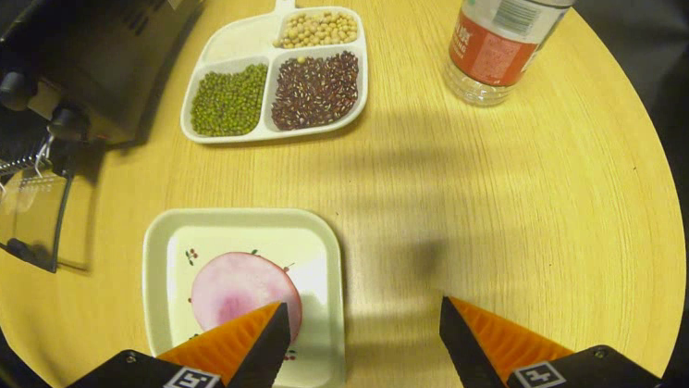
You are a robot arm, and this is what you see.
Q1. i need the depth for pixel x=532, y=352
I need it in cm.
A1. 7.9

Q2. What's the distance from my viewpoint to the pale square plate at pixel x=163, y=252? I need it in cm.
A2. 19.5

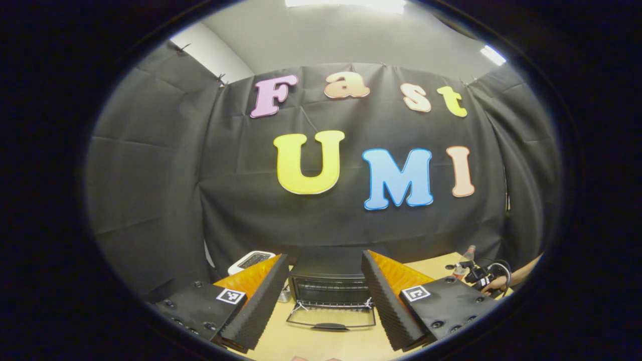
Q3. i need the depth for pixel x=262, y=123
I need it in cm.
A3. 78.8

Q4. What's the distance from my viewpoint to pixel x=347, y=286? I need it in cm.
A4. 47.8

